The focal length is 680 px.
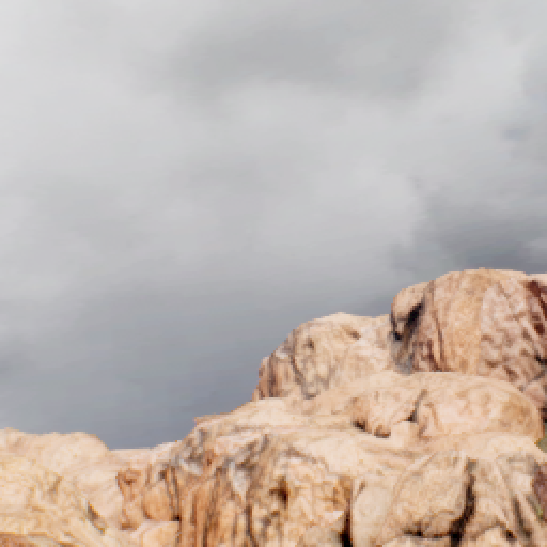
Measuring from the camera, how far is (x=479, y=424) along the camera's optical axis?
73363mm

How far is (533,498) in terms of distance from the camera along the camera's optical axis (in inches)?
747

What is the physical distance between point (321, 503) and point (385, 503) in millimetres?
42562

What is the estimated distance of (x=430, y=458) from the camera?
2007cm

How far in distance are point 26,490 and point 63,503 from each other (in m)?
2.67

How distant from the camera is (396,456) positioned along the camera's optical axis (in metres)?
68.9

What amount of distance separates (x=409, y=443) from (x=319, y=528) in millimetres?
56178

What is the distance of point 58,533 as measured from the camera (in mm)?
53494

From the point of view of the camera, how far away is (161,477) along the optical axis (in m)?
84.8

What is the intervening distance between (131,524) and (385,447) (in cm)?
3178

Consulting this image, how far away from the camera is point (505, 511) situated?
18.1m

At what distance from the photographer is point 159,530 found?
8066 cm

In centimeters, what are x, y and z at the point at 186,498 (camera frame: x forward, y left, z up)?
(7653, 807, -2359)

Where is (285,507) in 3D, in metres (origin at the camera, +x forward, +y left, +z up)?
(63.93, -1.78, -21.05)

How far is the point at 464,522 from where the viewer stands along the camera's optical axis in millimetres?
17949

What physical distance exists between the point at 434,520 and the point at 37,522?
4174 centimetres

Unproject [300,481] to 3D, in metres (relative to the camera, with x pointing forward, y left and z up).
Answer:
(64.14, -3.12, -18.93)
